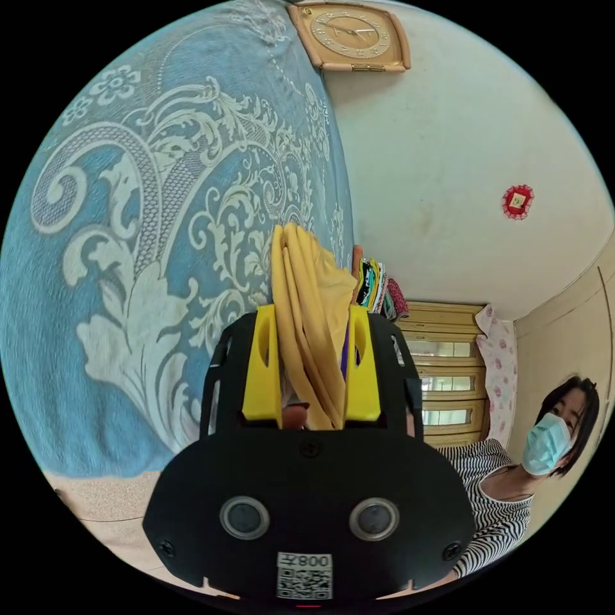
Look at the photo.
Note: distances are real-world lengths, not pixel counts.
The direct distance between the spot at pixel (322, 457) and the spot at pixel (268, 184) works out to 232mm.
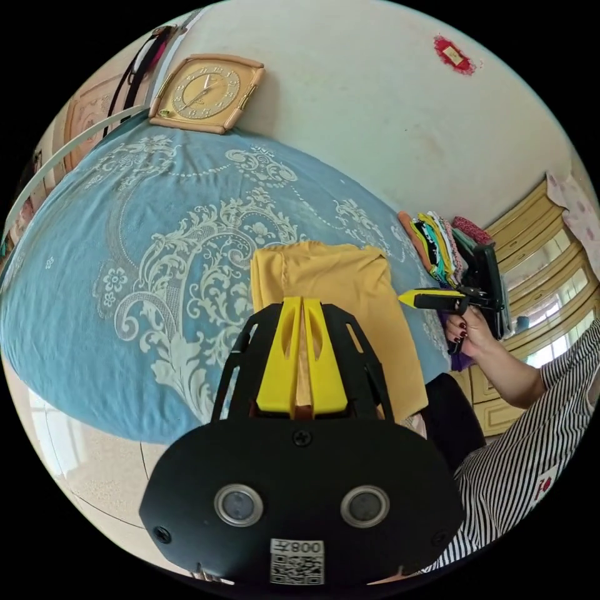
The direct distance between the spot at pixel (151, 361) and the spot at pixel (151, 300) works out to 78mm.
